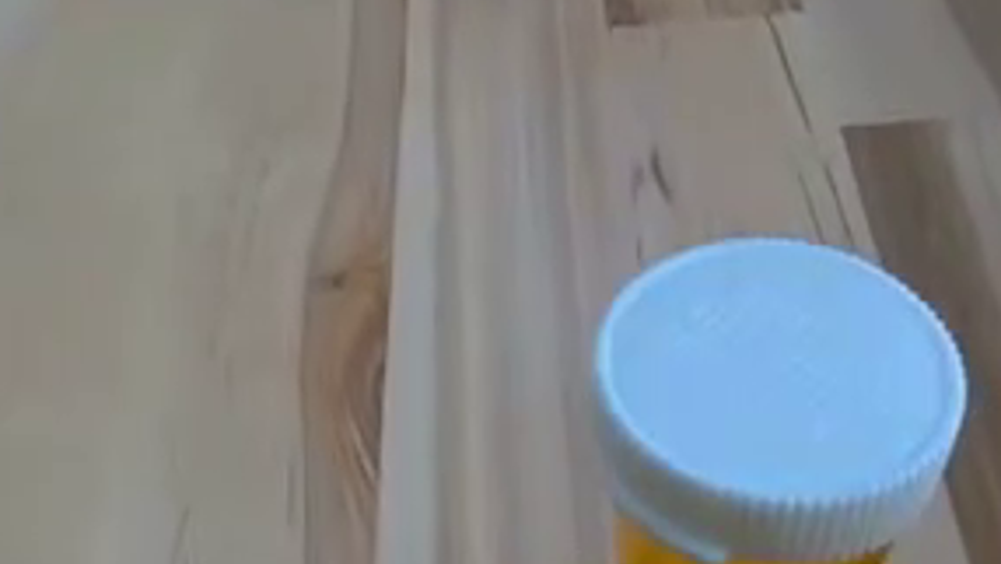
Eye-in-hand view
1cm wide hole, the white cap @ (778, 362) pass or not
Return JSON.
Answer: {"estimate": false}
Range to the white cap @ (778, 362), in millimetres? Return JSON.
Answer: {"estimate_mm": 80}
